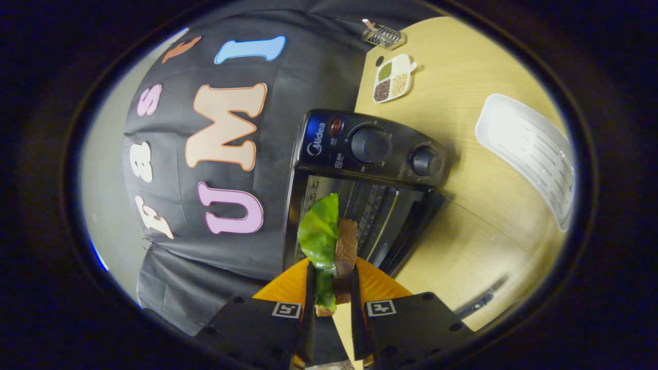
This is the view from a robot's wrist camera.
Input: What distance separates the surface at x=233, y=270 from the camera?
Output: The surface at x=233, y=270 sits about 78.5 centimetres away.
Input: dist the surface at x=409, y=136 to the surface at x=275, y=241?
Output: I'd say 80.3 centimetres.
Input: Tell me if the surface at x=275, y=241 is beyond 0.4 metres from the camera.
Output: Yep
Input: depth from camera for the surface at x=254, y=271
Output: The camera is 82.5 centimetres from the surface at x=254, y=271.
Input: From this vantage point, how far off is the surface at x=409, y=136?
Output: I'd say 14.1 centimetres.
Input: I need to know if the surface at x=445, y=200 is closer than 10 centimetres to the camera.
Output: Nope
